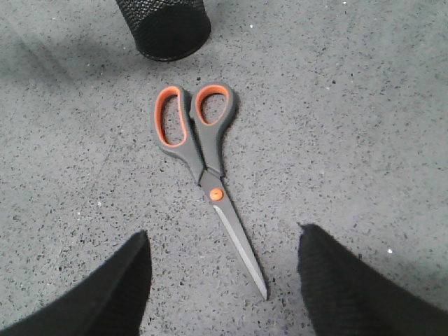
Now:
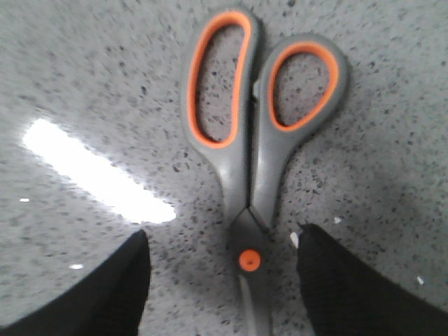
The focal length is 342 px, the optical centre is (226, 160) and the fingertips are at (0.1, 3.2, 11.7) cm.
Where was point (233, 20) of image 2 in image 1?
[171, 91]
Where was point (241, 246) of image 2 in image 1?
[208, 189]
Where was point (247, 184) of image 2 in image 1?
[201, 158]
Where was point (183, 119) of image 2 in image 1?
[158, 142]
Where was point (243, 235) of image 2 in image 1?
[208, 183]
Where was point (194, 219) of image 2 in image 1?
[180, 191]
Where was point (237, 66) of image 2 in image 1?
[178, 108]
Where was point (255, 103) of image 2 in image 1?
[193, 121]
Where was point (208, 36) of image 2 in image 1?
[161, 102]
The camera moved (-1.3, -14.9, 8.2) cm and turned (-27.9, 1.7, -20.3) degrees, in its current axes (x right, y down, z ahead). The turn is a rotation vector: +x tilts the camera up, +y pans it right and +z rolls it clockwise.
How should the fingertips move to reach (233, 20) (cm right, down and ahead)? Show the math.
Same point in image 1: (171, 91)
Lens distortion: small
Corrected for the turn = (171, 91) rotated by (27.9, -1.7, 20.3) degrees = (214, -141)
Parallax in y = -141 - 20 = -161 px
Pixels from centre = -141 - 160 = -301 px
Depth = (focal length × move down - pixels from centre × move ahead) / parallax = (342 × (-14.9) - (-301) × 8.2) / (-161) = (-5095.8 - (-2468.2)) / (-161) = -2627.6 / (-161) = 16.3 cm
Right of the camera = (x - centre x) × depth / focal length = (233 - 226) × 16.3 / 342 = 0.3 cm
Down from the camera = (y - centre y) × depth / focal length = (20 - 160) × 16.3 / 342 = -6.7 cm
Offset = (right, down, depth) - fingertips = (0.3, -6.7, 16.3) - (0.1, 3.2, 11.7) = (0.2, -9.9, 4.6) cm
Between the fingers? no
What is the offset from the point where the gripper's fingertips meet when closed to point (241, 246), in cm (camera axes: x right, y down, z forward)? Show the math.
Same point in image 1: (208, 189)
Lens distortion: small
Corrected for the turn = (208, 189) rotated by (27.9, -1.7, 20.3) degrees = (218, 7)
Parallax in y = 7 - 246 = -239 px
Pixels from centre = 7 - 160 = -153 px
Depth = (focal length × move down - pixels from centre × move ahead) / parallax = (342 × (-14.9) - (-153) × 8.2) / (-239) = (-5095.8 - (-1254.6)) / (-239) = -3841.2 / (-239) = 16.1 cm
Right of the camera = (x - centre x) × depth / focal length = (241 - 226) × 16.1 / 342 = 0.7 cm
Down from the camera = (y - centre y) × depth / focal length = (246 - 160) × 16.1 / 342 = 4.0 cm
Offset = (right, down, depth) - fingertips = (0.7, 4.0, 16.1) - (0.1, 3.2, 11.7) = (0.6, 0.8, 4.4) cm
Between the fingers? no
